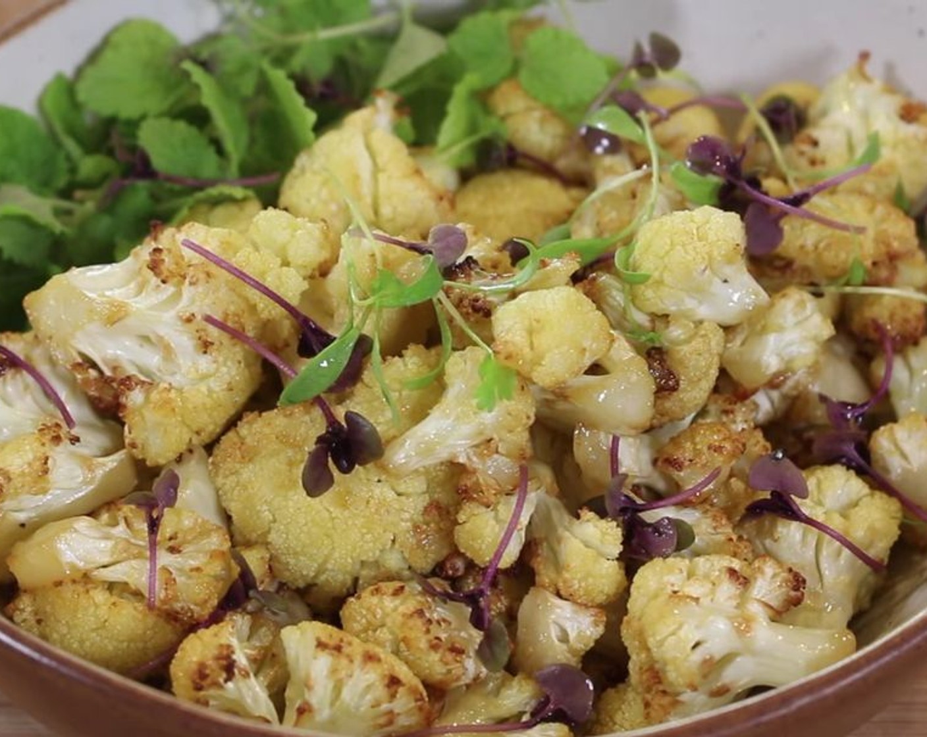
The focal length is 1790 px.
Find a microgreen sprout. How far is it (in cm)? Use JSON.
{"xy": [484, 589], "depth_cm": 34.5}
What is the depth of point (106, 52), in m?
0.45
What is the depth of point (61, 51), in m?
0.44
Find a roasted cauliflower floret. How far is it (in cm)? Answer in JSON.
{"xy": [164, 335], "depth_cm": 36.1}
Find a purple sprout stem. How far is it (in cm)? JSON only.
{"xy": [259, 288], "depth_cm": 35.7}
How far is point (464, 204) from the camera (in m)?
0.44
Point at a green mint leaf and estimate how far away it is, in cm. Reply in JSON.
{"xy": [133, 72], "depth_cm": 44.7}
